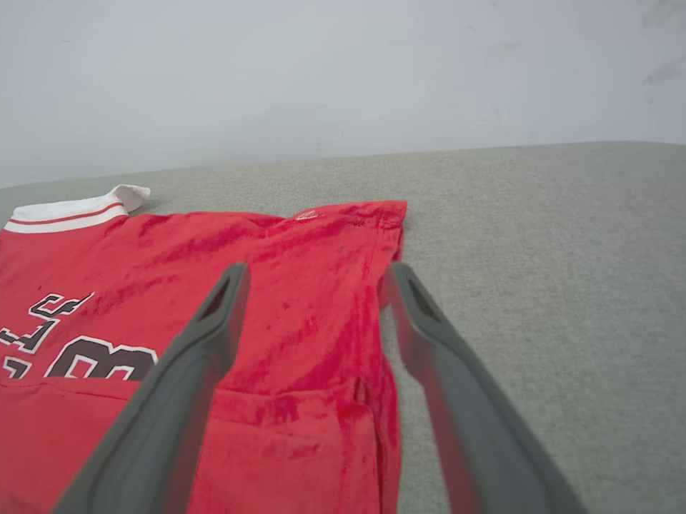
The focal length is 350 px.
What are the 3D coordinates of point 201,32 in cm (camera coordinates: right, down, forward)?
(-20.5, -32.6, 48.2)

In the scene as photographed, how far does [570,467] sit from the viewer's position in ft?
0.53

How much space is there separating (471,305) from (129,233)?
290 millimetres

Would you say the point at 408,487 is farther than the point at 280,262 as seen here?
No

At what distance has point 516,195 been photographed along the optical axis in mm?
314

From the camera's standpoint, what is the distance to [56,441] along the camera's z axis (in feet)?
0.60

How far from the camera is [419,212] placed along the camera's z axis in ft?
1.00

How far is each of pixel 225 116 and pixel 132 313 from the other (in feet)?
1.39

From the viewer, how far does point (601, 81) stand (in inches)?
19.09

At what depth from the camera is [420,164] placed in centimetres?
38.4

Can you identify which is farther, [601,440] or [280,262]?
[280,262]

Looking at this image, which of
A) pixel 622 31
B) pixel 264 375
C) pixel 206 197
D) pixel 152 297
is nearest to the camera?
pixel 264 375

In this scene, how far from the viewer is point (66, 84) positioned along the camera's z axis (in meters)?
0.55

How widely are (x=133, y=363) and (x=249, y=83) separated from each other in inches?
18.12

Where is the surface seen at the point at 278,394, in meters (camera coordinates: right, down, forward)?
(-0.035, 0.075, 0.189)

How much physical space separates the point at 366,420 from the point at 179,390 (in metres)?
0.13

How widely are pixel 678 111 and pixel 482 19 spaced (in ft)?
1.01

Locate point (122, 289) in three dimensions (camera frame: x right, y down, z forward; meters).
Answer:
(-0.172, 0.025, 0.259)

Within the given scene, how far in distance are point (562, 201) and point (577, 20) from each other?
1.008ft

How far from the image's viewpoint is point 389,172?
1.230 feet

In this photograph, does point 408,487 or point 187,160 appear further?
point 187,160

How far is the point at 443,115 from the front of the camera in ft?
1.76

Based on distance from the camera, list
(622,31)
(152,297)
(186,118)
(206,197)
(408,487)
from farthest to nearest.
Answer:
(186,118) → (622,31) → (206,197) → (152,297) → (408,487)
